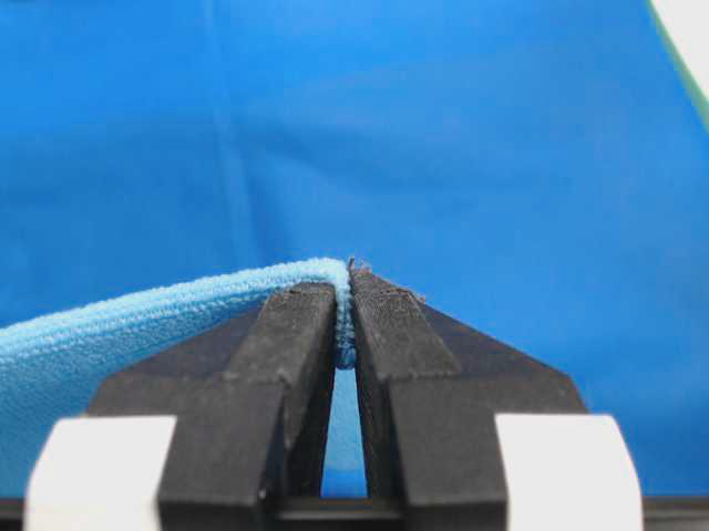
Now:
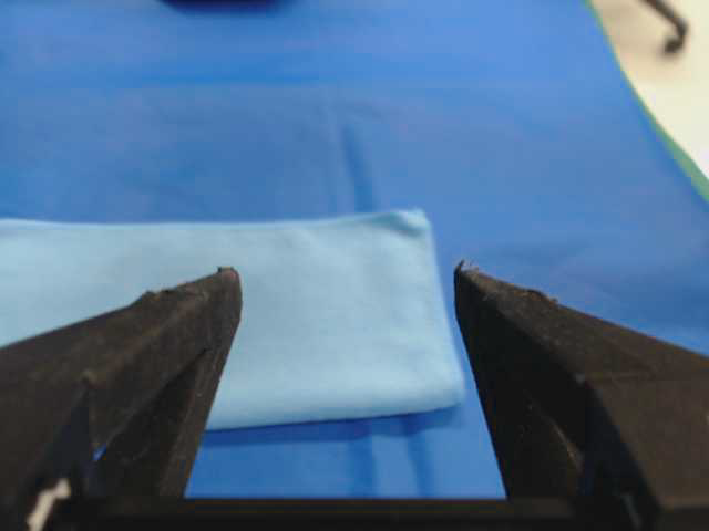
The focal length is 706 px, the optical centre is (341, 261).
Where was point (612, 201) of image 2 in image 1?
[567, 226]
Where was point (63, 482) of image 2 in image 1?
on the gripper
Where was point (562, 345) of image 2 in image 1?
on the gripper
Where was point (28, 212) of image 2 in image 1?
out of view
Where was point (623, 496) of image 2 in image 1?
on the gripper
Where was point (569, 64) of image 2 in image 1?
out of view
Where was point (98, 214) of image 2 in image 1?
out of view
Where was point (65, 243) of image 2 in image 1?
out of view
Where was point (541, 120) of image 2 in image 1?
[460, 85]
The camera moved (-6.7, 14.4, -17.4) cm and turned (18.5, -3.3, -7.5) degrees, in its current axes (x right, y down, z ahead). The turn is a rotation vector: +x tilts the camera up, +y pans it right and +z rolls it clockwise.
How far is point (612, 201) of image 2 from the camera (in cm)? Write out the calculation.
Match in image 1: (567, 226)
Lens distortion: small
With the camera's turn undone = (567, 226) rotated by (-18.5, 3.3, 7.5) degrees = (611, 496)
Parallax in y = 496 - 201 = 295 px
Pixels from centre = 496 - 261 = 235 px
Depth = (focal length * move down - pixels from centre * move ahead) / parallax = (706 * 14.4 - 235 * (-17.4)) / 295 = (10166.4 - (-4089)) / 295 = 14255.4 / 295 = 48.3 cm
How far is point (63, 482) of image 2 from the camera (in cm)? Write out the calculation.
Match in image 1: it moves with the camera, so can't triangulate
Depth by eye: about 8.8 cm
